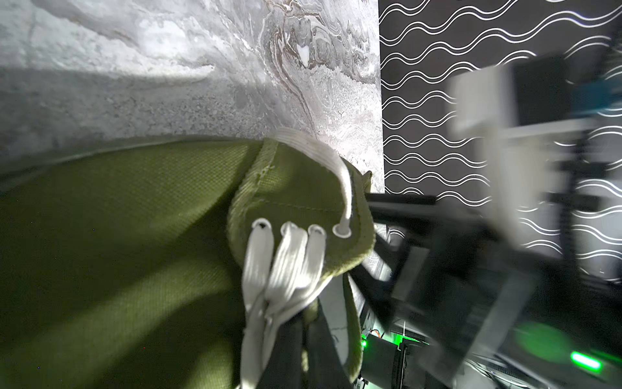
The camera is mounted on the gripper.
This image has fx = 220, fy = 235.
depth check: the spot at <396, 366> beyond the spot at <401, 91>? Nope.
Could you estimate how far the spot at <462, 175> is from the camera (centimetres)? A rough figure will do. Approx. 48 centimeters.
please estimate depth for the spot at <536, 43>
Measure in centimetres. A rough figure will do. Approx. 37 centimeters.
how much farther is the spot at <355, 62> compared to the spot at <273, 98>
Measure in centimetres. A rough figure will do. Approx. 14 centimeters.
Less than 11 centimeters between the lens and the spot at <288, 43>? Nope.
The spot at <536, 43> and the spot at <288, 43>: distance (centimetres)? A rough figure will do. Approx. 46 centimeters.
